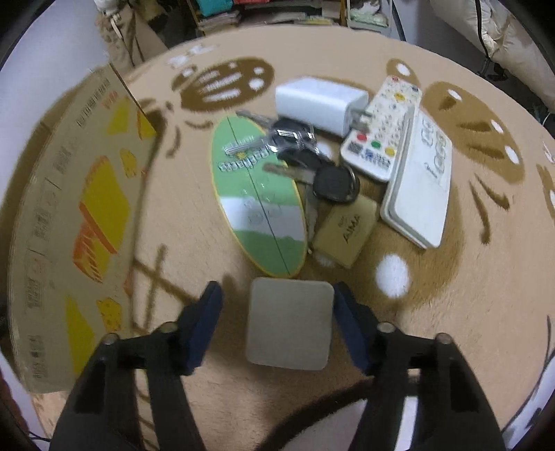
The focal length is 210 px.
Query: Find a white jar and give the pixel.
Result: No white jar in view, so I can't say.
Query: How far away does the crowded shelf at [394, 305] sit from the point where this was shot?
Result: There isn't a crowded shelf in this view.
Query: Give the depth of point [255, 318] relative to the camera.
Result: It's roughly 10.9 cm from the lens.
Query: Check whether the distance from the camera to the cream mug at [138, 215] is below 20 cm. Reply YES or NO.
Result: There isn't a cream mug in this view.
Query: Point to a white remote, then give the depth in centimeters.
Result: [383, 128], 13.7 cm
